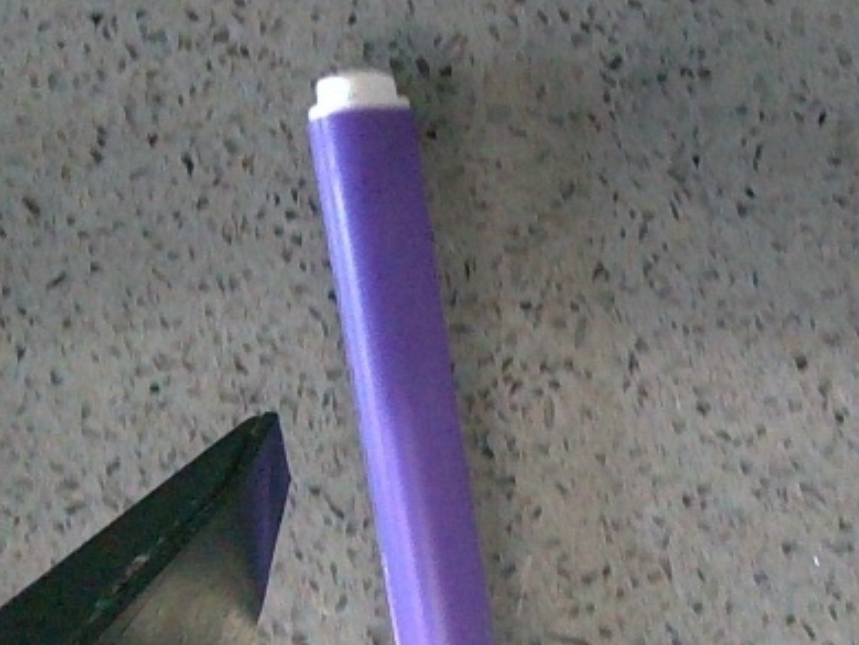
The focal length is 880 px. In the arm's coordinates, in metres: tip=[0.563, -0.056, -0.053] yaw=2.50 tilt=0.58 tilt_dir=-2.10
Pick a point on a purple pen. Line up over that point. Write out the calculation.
Purple pen: at (408, 452)
Where the gripper would land: (618, 412)
Error right in the picture ≈ -0.032 m
Error up in the picture ≈ -0.006 m
Picture right, in the arm's axes = (cos(yaw), sin(yaw)) = (cos(2.50), sin(2.50)) = (-0.801, 0.598)
Picture up, in the arm's axes = (-sin(yaw), cos(yaw)) = (-0.598, -0.801)
Move = error right · picture right + error up · picture up = -0.032 · (-0.801, 0.598) + (-0.006) · (-0.598, -0.801) = (0.029, -0.014) m
Goal = tip + move = (0.563, -0.056) + (0.029, -0.014) = (0.592, -0.070) m
Length of the move = √(0.029² + (-0.014)²) = 0.032 m
Lined up before moving (within 0.02 m)? 0.032 ≥ 0.02, so no
